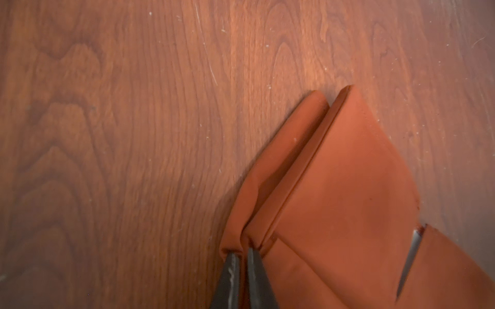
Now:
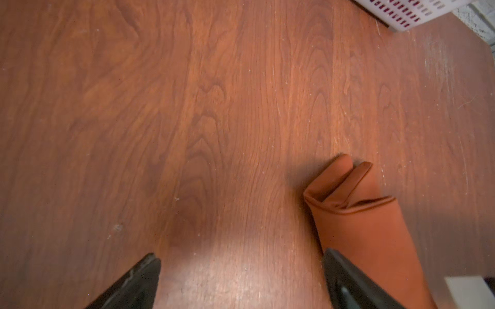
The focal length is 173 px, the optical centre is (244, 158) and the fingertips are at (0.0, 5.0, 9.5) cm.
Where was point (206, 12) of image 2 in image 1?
out of view
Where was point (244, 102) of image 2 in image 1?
[144, 69]
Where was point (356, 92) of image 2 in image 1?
[339, 36]
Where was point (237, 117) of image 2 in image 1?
[130, 96]
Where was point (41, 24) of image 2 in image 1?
out of view
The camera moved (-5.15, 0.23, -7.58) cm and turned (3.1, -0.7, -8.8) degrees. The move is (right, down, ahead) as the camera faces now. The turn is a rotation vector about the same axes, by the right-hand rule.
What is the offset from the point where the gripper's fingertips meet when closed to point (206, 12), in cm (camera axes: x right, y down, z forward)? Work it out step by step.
Same point in image 1: out of view, so can't triangulate
Estimated depth ≈ 18.4 cm
Right of the camera ≈ -4.0 cm
Down from the camera ≈ -14.5 cm
Offset = (right, down, depth) - fingertips = (-4.0, -14.5, 18.4) - (0.0, 5.0, 9.5) = (-4.0, -19.5, 8.9) cm
Between the fingers? no
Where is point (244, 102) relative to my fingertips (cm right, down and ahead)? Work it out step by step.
Same point in image 1: (144, 69)
Lens distortion: small
Without the rotation = (144, 69) rotated by (-3.1, 0.7, 8.8) degrees = (163, 68)
Parallax in x = 163 - 244 = -81 px
Pixels from centre = 163 - 244 = -81 px
Depth = (focal length · move right - pixels from centre · move ahead) / parallax = (173 · (-5.15) - (-81) · (-7.58)) / (-81) = (-890.95 - 613.98) / (-81) = -1504.93 / (-81) = 18.6 cm
Right of the camera ≈ 0.0 cm
Down from the camera ≈ -5.6 cm
Offset = (right, down, depth) - fingertips = (0.0, -5.6, 18.6) - (0.0, 5.0, 9.5) = (0.0, -10.6, 9.1) cm
Between the fingers? no
